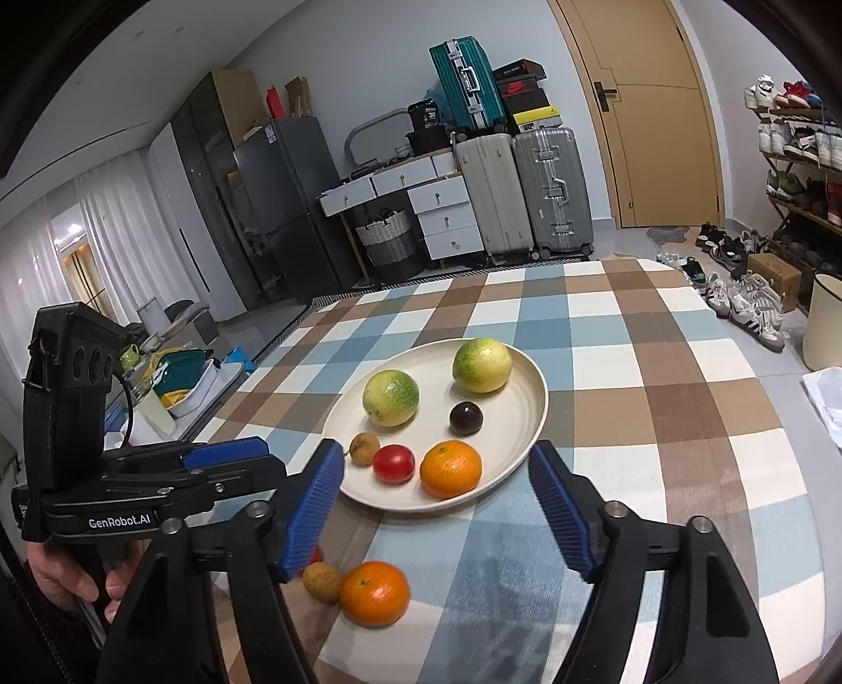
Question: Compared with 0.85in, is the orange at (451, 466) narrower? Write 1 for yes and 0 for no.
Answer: 0

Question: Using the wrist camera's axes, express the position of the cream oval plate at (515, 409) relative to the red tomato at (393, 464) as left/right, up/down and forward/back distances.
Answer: 3.8in right, 1.4in up, 1.5in forward

